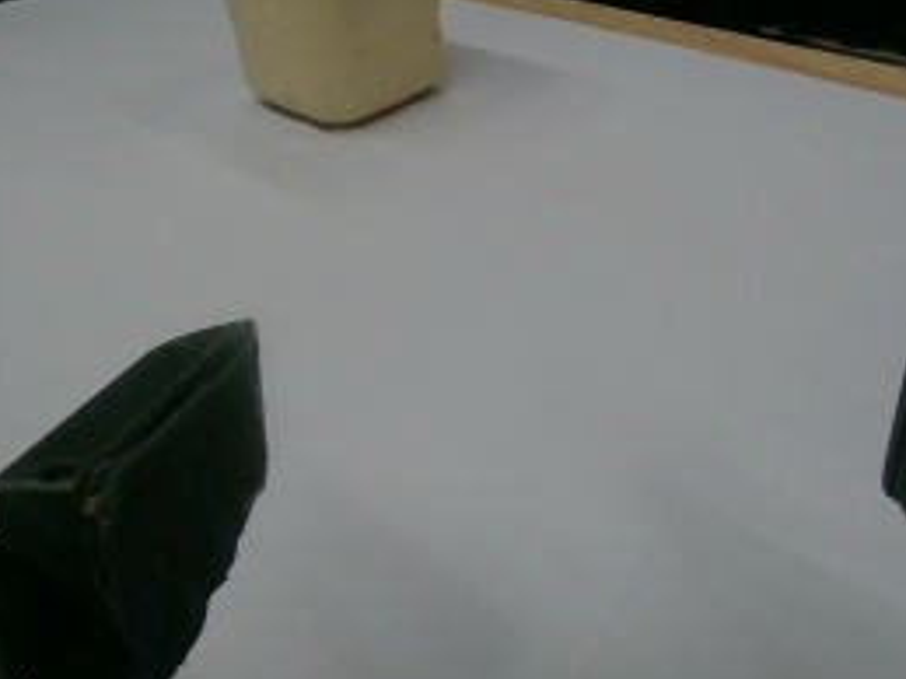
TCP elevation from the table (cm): 8.1
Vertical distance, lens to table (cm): 15.8
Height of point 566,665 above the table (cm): 0.0
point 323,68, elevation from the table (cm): 3.2
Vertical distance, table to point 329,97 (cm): 1.9
